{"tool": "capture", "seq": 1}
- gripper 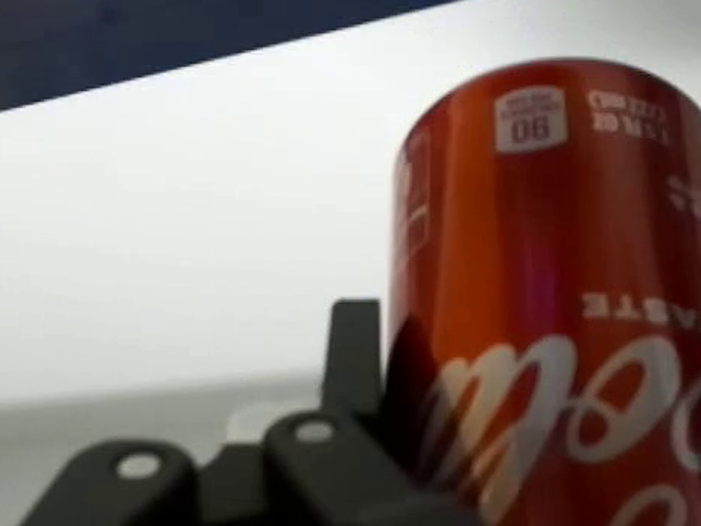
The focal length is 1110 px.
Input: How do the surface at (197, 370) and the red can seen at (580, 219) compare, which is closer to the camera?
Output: I'd say the red can seen at (580, 219).
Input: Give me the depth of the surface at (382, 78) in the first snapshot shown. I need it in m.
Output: About 0.284 m from the camera.
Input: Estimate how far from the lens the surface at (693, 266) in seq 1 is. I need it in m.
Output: It's about 0.149 m away.
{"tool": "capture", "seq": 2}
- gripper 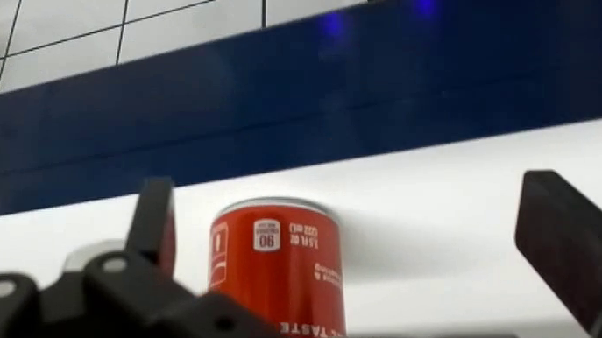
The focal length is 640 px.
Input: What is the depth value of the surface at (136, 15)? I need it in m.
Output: Its depth is about 0.833 m.
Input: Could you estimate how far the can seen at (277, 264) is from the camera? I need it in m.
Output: Roughly 0.249 m.
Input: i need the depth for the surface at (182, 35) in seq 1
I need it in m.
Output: Maybe 0.291 m.
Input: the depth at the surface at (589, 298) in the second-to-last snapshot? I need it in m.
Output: That's 0.142 m.
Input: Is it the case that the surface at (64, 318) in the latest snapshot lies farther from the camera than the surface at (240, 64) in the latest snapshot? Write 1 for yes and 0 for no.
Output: 0
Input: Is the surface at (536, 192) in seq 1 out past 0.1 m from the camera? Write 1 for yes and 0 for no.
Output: 1
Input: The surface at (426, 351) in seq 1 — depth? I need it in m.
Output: Maybe 0.151 m.
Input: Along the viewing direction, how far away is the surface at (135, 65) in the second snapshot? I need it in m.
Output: Depth: 0.301 m.
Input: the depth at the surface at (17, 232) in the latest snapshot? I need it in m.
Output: I'd say 0.299 m.
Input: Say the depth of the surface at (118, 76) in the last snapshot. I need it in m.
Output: 0.301 m.
